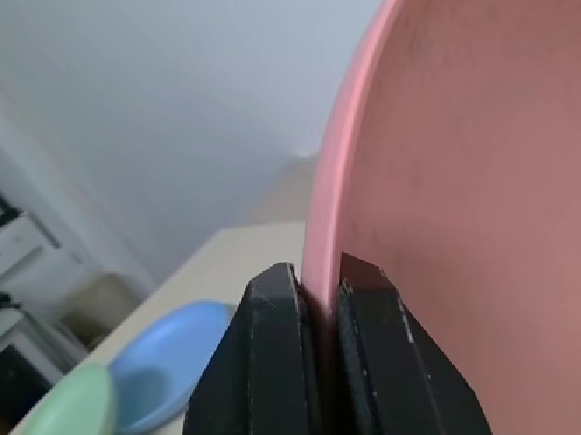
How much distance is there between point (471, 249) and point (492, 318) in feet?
0.059

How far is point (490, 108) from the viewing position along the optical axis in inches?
5.72

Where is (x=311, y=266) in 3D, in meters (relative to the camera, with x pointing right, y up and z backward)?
(0.003, -0.007, -0.082)

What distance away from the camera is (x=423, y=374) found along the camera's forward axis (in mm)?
67

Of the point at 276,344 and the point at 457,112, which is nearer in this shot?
the point at 276,344

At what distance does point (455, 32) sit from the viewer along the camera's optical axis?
0.431 feet

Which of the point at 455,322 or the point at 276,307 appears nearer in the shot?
the point at 276,307

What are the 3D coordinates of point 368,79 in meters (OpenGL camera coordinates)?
(0.012, 0.021, -0.087)

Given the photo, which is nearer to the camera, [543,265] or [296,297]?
[296,297]

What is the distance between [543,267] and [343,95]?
96 millimetres

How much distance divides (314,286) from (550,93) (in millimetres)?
116

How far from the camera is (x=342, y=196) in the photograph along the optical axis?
0.268 ft

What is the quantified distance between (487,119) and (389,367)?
0.317 ft

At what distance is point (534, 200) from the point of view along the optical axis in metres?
0.155

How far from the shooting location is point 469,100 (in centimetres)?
13.9

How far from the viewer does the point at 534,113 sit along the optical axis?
15.7 cm

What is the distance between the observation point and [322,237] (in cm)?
8.1

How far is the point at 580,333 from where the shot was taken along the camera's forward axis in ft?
0.530

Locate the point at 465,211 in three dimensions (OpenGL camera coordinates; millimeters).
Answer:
(42, 1, -136)

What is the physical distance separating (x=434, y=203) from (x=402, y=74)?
0.030 metres
